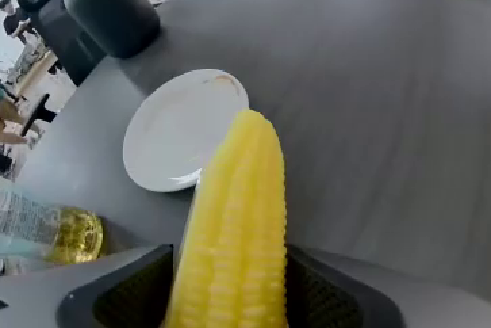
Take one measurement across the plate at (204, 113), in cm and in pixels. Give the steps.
Real span ~ 15.0 cm
Edges: (140, 184), (218, 70)
Span in the image = sqrt((218 - 140)**2 + (184 - 70)**2) = 138 px
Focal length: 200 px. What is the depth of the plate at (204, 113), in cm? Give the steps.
Depth = focal length * real span / span in the image = 200 * 15.0 / 138 = 21.7 cm
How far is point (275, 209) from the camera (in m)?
0.09
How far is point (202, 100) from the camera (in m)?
0.22
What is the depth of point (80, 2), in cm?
26.4
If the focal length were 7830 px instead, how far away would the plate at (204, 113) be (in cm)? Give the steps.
Depth = focal length * real span / span in the image = 7830 * 15.0 / 138 = 851.1 cm
